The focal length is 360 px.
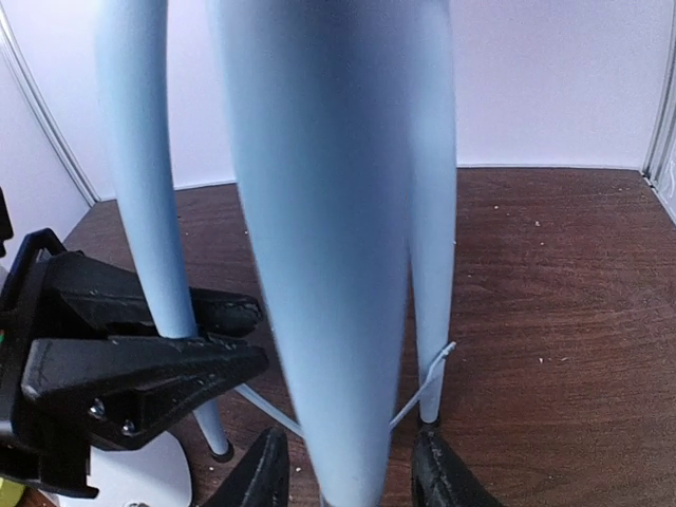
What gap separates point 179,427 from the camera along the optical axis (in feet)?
0.971

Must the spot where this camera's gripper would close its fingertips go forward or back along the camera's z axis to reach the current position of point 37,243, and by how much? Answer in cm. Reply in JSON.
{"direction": "forward", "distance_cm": 2.1}

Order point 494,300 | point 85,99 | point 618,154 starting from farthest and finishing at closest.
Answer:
point 85,99 → point 618,154 → point 494,300

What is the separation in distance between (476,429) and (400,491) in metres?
0.078

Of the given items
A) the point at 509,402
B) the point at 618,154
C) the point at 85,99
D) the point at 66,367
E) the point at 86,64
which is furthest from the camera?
the point at 85,99

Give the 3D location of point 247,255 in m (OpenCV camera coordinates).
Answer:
(-0.125, 0.005, 0.458)

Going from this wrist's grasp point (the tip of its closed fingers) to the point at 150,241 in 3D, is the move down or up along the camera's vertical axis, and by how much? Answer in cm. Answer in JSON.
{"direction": "up", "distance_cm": 5.7}

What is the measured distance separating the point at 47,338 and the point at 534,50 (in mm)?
551

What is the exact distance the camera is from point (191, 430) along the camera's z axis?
11.51 inches

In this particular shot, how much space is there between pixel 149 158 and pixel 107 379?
0.216 ft

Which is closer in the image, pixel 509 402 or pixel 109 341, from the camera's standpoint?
pixel 109 341

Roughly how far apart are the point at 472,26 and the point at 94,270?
19.13 inches

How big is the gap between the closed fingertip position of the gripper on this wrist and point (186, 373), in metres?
0.054

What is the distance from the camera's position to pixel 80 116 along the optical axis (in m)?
0.586

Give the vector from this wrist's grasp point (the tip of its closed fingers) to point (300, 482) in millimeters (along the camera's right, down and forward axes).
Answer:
(-36, 131, 154)

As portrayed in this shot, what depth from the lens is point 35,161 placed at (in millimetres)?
584

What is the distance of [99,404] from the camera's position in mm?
95

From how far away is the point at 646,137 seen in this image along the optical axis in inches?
16.21

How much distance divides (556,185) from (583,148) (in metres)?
0.102

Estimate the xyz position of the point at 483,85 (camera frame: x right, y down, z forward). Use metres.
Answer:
(0.195, -0.232, 0.438)

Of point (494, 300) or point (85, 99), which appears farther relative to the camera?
point (85, 99)

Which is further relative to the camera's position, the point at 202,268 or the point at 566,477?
the point at 202,268

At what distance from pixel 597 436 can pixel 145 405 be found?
1.033ft

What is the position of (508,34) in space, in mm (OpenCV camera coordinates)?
(219, -287, 380)

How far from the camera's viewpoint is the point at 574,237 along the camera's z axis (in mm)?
370

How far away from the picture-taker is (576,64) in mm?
379

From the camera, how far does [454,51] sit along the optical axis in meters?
0.417
